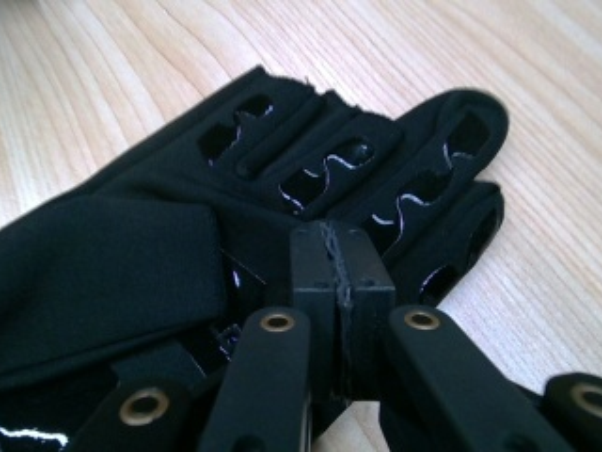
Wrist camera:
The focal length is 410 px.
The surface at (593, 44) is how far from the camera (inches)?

6.7 in

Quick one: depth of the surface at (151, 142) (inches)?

5.2 in

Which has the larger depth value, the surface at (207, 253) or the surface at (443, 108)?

The surface at (443, 108)

